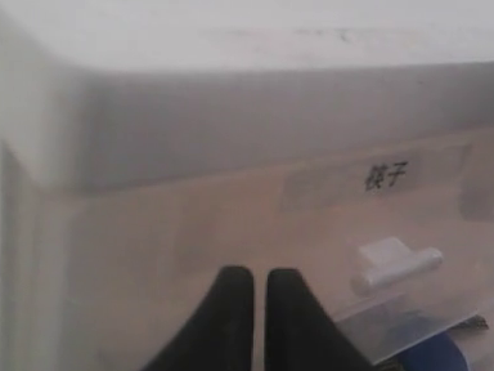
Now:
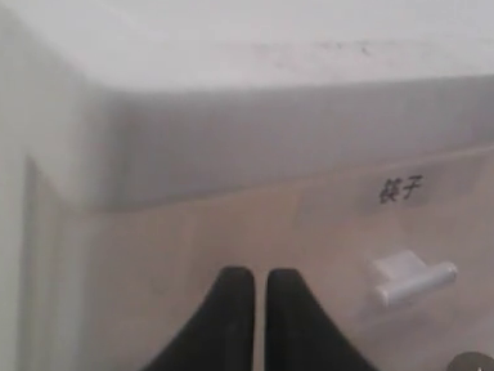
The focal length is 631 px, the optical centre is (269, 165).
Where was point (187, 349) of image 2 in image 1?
on the gripper
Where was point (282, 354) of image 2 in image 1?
on the gripper
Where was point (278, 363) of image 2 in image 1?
on the gripper
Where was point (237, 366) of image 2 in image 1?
on the gripper
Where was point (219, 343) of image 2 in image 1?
on the gripper
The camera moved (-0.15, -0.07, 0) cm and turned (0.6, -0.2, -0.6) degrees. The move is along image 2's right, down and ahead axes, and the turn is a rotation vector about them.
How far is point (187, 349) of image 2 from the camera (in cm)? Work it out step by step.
Same point in image 1: it moves with the camera, so can't triangulate
Estimated depth ≈ 8.3 cm
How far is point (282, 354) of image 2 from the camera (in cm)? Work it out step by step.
Same point in image 1: it moves with the camera, so can't triangulate
Estimated depth ≈ 8.6 cm
